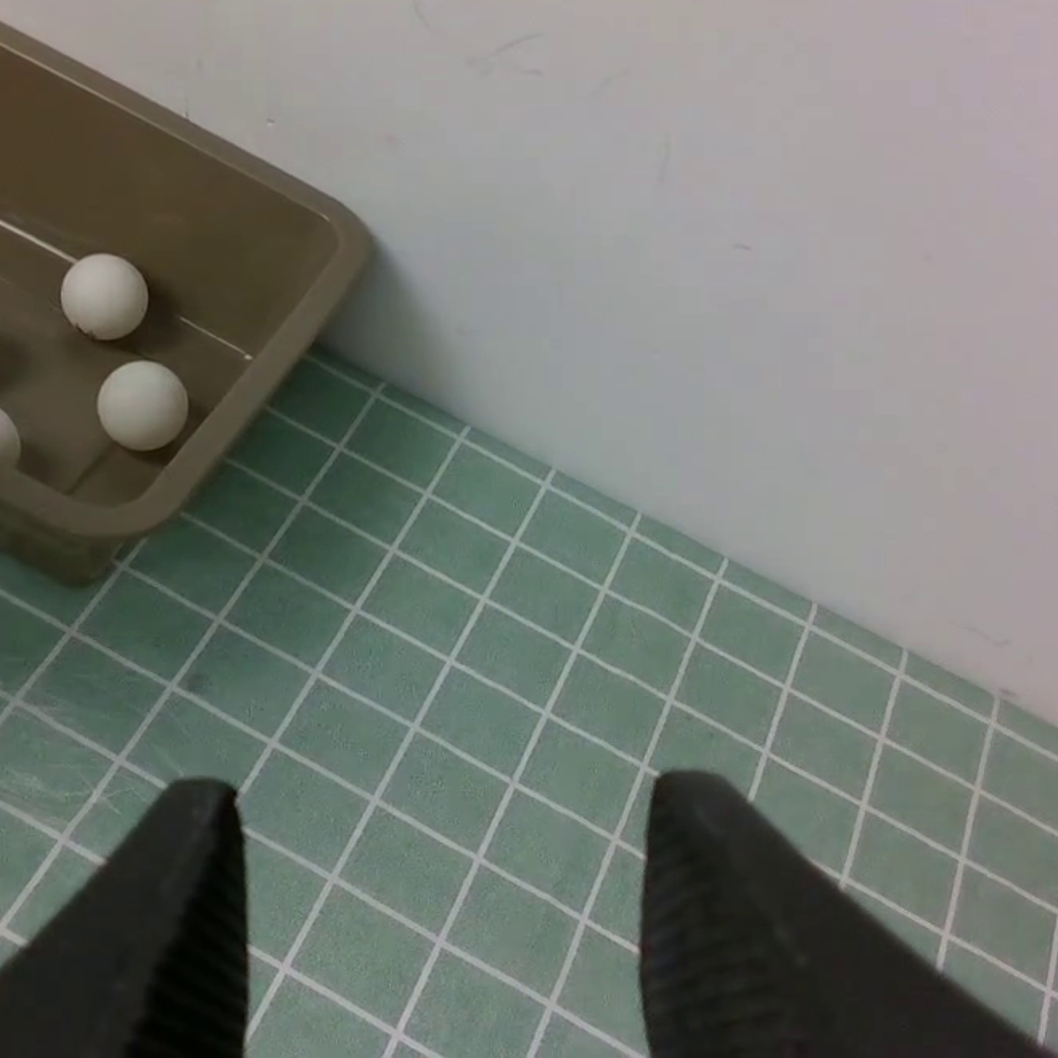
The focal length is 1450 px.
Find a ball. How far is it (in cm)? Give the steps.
Position in the image: (145, 404)
Edge pixels: (98, 406), (187, 406)
Size in pixels = 187 − 98 = 89 px
Real size ≈ 3.8 cm
Distance from the camera = focal length × real size / size in pixels = 1450 × 3.8 / 89 = 61.9 cm
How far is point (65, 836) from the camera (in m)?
0.550
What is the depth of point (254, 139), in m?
0.667
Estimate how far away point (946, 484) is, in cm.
64.1
